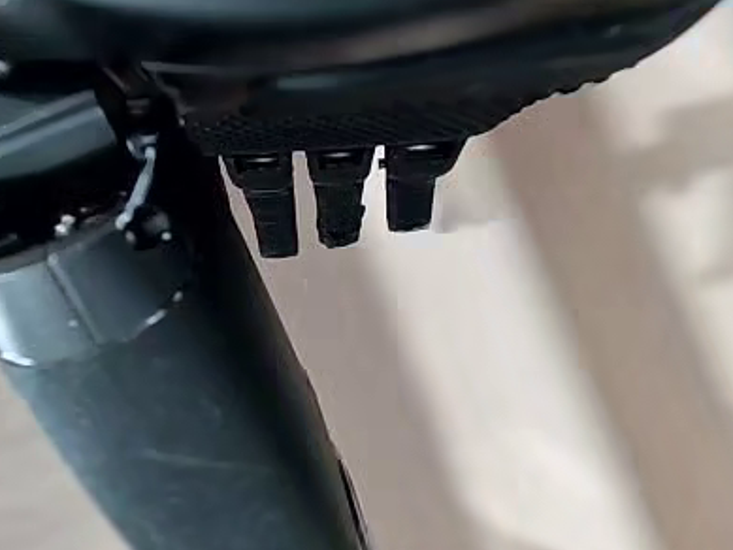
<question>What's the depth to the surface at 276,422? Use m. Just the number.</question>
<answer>0.083</answer>
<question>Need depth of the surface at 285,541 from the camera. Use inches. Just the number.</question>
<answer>3.5</answer>
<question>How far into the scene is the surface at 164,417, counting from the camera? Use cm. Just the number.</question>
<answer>7.1</answer>
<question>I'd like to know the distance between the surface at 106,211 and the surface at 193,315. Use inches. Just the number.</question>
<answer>0.7</answer>
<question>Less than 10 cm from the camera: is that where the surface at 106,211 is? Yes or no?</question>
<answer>Yes.</answer>
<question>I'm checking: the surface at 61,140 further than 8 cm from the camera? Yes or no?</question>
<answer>No.</answer>
